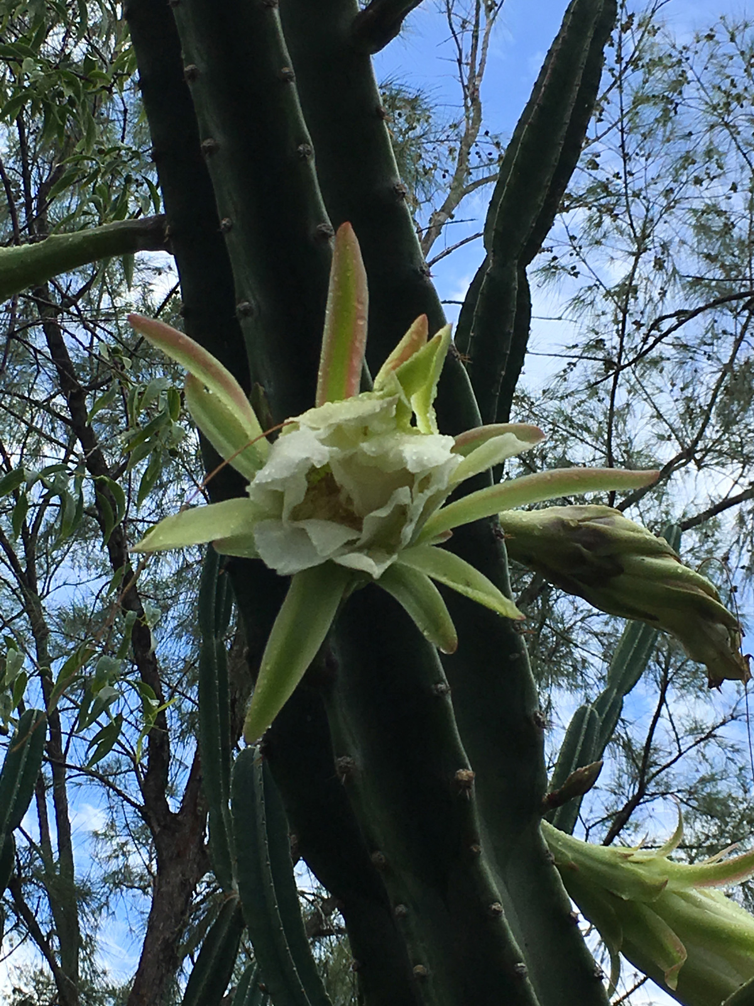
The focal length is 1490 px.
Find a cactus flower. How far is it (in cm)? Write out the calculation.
Position in the image: (350, 482)
Edge pixels: (129, 317), (648, 482)
Span in the image = sqrt((648 - 129)**2 + (482 - 317)**2) = 545 px
Real span ~ 14.0 cm
Depth = focal length * real span / span in the image = 1490 * 14.0 / 545 = 38.3 cm
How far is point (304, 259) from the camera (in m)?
0.462
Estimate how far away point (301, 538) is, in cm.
37.9
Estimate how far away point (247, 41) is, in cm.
48.8
